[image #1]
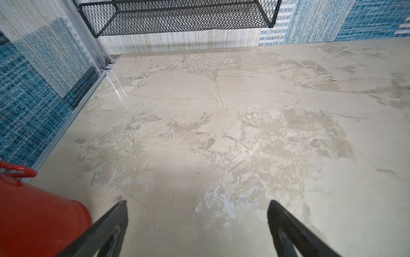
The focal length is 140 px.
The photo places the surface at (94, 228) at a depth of 6.7 cm.
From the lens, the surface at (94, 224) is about 7.0 cm away.
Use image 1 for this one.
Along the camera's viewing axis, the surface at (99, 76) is 34.3 cm out.
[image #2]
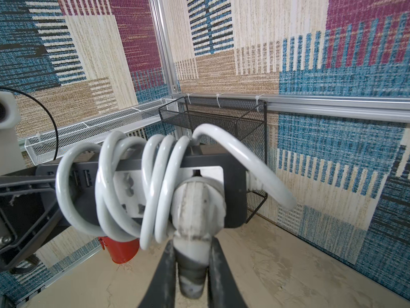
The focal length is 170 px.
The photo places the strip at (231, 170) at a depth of 11.0 cm.
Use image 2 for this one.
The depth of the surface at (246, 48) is 44.4 cm.
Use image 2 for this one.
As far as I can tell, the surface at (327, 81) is 36.5 cm from the camera.
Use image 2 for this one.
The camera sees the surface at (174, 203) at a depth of 9.7 cm.
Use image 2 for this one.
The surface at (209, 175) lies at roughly 11.0 cm from the camera.
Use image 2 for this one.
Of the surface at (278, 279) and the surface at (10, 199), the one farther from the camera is the surface at (278, 279).
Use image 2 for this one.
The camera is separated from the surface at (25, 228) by 13.0 cm.
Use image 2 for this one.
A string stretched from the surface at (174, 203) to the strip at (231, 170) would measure 4.0 cm.
